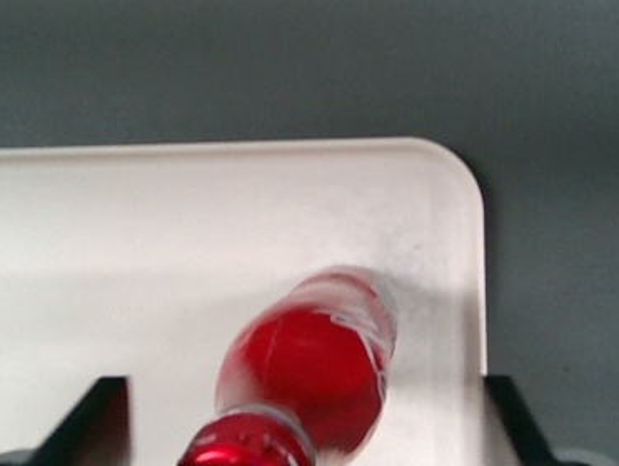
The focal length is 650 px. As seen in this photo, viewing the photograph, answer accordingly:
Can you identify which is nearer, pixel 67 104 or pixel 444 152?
pixel 444 152

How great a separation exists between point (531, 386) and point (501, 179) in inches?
3.85

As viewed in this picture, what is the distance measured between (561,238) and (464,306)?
56 mm

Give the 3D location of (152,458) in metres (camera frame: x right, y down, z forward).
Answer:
(-0.077, 0.110, 0.329)

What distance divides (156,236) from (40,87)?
0.10 m

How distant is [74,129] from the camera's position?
328mm

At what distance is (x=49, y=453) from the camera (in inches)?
4.52

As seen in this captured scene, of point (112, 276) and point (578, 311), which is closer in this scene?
point (578, 311)

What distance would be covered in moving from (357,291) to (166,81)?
0.15 meters

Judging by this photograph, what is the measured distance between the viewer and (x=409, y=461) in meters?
0.31

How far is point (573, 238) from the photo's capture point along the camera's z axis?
0.975ft

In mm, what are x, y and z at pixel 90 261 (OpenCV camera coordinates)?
(-109, 14, 329)

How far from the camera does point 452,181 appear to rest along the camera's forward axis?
303 millimetres

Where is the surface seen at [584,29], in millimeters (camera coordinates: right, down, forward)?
(131, -97, 292)

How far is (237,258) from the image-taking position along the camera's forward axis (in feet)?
1.05

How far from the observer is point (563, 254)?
298 mm

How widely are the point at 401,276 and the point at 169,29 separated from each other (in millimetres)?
168

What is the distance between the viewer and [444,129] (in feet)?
0.99

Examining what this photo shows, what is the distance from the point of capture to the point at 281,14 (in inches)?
12.24

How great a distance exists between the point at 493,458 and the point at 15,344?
0.911 ft

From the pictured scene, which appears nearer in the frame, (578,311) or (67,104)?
(578,311)
